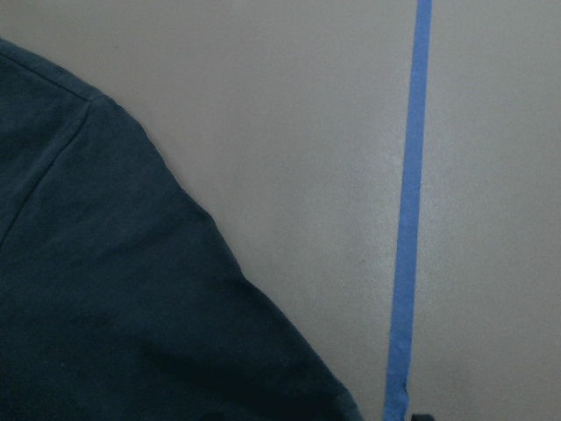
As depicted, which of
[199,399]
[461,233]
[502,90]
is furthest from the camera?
[502,90]

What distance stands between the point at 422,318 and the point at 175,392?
0.12 meters

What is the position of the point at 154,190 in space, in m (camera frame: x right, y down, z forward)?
(-0.073, -0.011, 0.233)

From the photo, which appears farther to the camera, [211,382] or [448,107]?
[448,107]

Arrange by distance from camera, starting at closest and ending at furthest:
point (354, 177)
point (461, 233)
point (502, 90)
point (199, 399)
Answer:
point (199, 399) < point (461, 233) < point (354, 177) < point (502, 90)

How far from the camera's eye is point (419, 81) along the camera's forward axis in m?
0.26

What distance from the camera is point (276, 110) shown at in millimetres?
256

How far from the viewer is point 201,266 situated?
209 millimetres

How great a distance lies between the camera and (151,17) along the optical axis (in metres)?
0.31

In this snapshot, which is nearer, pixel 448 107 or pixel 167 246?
pixel 167 246

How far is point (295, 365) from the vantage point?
0.18 meters

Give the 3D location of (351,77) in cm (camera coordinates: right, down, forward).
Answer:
(4.6, -8.6, 26.4)

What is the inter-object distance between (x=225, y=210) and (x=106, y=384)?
102mm

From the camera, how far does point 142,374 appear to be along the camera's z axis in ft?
0.61

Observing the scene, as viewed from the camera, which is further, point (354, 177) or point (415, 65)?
point (415, 65)

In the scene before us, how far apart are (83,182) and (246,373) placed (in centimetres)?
14.5

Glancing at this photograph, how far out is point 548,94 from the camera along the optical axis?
0.803 feet

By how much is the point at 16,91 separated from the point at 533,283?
13.17 inches

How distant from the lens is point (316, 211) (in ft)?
0.72

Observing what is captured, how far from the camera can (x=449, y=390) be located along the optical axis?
17.4cm

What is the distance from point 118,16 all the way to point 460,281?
0.30 m

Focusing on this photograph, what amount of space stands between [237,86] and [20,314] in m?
0.18

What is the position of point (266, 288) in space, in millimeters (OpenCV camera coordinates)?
(-7, 40, 202)
